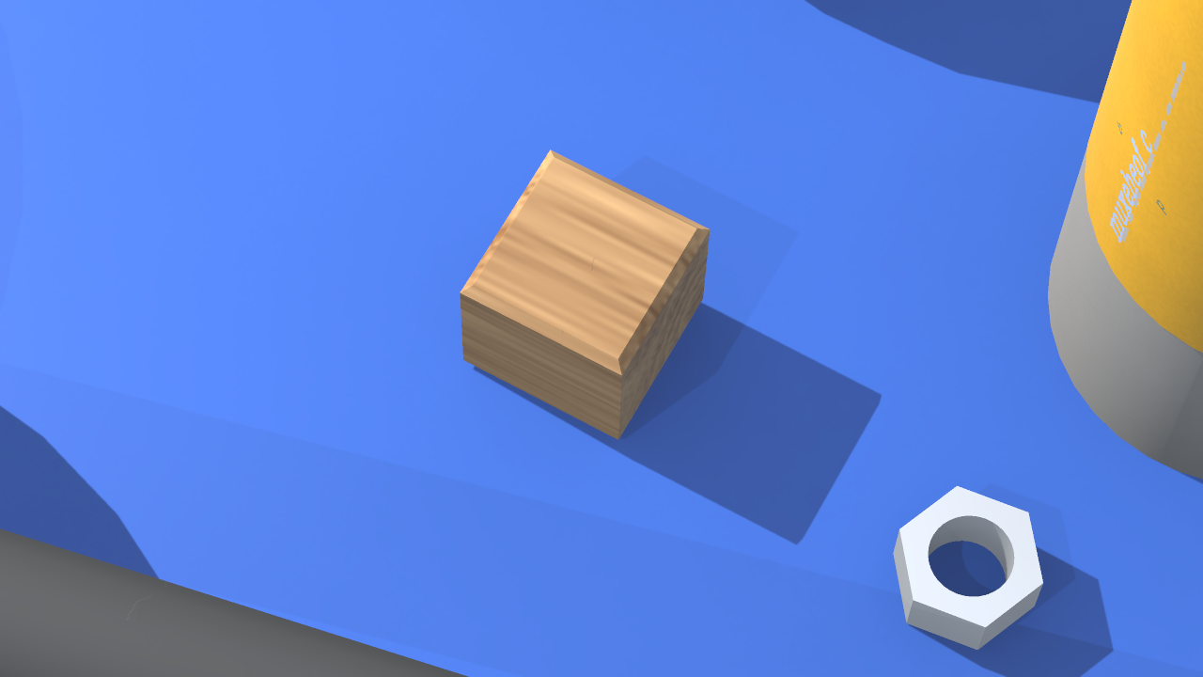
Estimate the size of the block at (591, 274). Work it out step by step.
True size ~ 3.6 cm
Endpoints: (530, 394), (634, 192)
Size in the image = sqrt((634 - 530)**2 + (394 - 192)**2) = 227 px
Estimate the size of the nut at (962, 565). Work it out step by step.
True size ~ 2.2 cm
Endpoints: (897, 541), (1037, 594)
Size in the image = sqrt((1037 - 897)**2 + (594 - 541)**2) = 150 px
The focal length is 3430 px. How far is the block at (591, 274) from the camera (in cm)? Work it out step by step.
Depth = focal length * true size / size in the image = 3430 * 3.6 / 227 = 54.4 cm
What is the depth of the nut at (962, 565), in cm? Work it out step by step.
Depth = focal length * true size / size in the image = 3430 * 2.2 / 150 = 50.3 cm
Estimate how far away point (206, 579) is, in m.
0.507
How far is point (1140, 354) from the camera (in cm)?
49.4
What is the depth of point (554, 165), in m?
0.506
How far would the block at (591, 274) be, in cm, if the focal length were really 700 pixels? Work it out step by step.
Depth = focal length * true size / size in the image = 700 * 3.6 / 227 = 11.1 cm
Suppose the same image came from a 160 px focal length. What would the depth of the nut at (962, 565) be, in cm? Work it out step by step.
Depth = focal length * true size / size in the image = 160 * 2.2 / 150 = 2.3 cm
